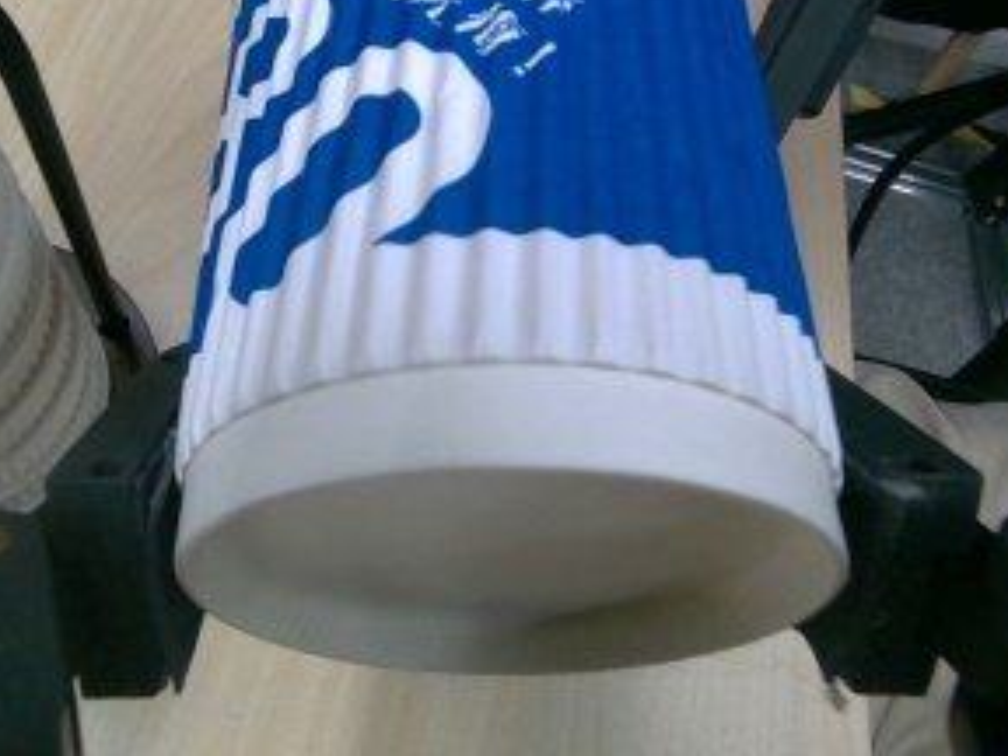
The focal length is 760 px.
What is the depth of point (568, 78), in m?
0.063
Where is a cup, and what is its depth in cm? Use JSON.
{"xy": [502, 267], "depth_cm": 5.6}
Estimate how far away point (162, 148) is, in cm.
27.4
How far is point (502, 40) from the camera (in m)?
0.064
